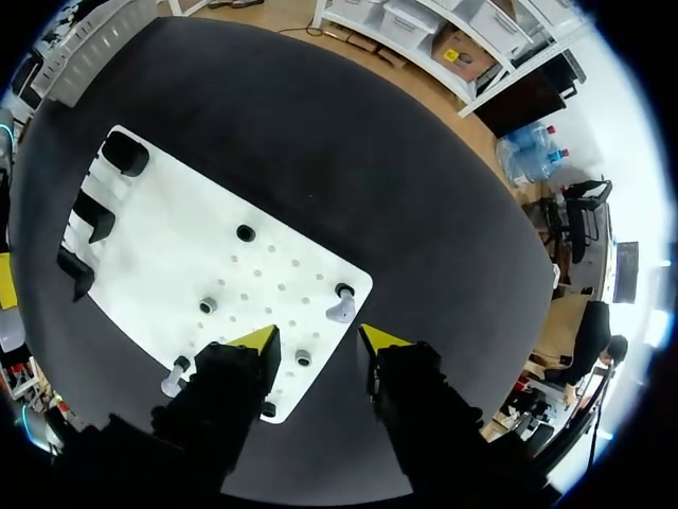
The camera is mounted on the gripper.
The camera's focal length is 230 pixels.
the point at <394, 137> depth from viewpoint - 17.7 cm
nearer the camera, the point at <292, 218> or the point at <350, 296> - the point at <350, 296>
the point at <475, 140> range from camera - 108.8 cm
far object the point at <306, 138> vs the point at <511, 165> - the point at <511, 165>
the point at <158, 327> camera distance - 13.6 cm
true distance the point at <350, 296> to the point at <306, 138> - 12.4 cm
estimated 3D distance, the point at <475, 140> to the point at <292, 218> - 151.0 cm
